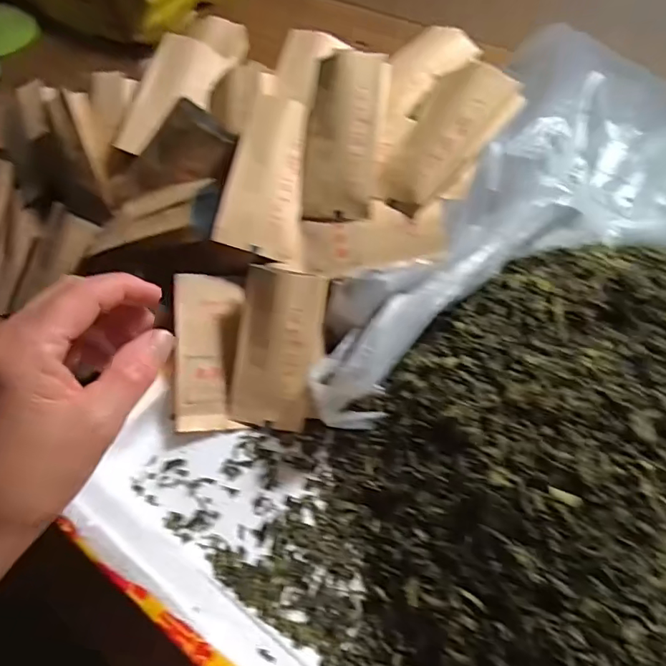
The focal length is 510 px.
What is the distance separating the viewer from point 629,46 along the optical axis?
65.6 centimetres

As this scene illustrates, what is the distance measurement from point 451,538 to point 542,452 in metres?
0.07

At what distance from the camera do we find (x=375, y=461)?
332 mm

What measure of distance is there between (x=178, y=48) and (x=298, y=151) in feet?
0.49

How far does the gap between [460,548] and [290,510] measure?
0.374 feet

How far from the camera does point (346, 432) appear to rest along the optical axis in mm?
349

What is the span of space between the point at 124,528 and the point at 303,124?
0.964 feet

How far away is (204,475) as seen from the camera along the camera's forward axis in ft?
1.14

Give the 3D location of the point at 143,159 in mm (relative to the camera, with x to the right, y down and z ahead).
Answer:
(-146, -133, 389)

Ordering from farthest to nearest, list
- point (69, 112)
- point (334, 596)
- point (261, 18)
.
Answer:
point (261, 18), point (69, 112), point (334, 596)

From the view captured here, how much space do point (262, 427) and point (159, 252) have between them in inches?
5.65

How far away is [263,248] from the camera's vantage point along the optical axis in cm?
35.3

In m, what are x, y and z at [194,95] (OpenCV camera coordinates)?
(-0.113, -0.194, 0.413)

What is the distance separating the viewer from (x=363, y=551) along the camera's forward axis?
0.32 metres

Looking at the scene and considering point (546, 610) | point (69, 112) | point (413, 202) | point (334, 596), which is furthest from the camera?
point (69, 112)

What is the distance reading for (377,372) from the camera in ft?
0.97

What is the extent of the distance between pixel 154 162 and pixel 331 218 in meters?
0.15

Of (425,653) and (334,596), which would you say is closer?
(425,653)

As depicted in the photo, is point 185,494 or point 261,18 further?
point 261,18

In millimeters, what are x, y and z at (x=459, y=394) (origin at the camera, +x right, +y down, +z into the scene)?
(77, 37, 307)

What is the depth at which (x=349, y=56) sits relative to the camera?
13.45 inches

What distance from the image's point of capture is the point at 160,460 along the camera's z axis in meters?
0.35

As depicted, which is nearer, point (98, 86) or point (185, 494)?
point (185, 494)
